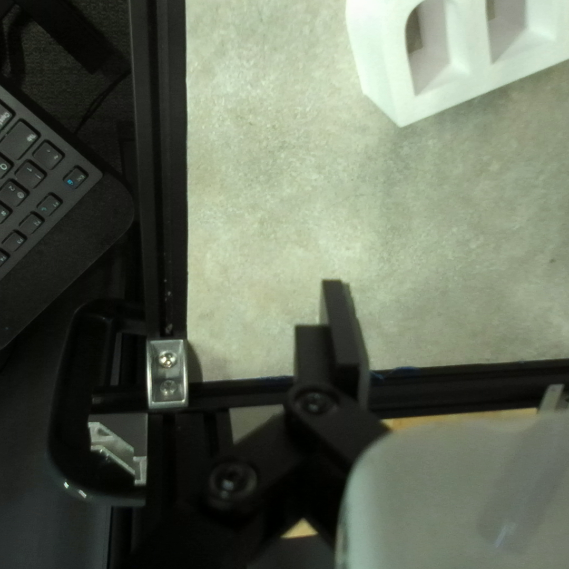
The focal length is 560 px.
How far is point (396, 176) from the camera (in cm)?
24.9
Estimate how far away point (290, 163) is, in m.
0.237
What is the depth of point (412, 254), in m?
0.275
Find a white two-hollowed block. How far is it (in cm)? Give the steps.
Pixel: (441, 54)
Edge pixels: (356, 63), (557, 63)
Span in pixels = 557 - 356 = 201 px
Real span ~ 6.8 cm
Distance from the camera = focal length * real span / span in pixels = 560 * 6.8 / 201 = 18.9 cm
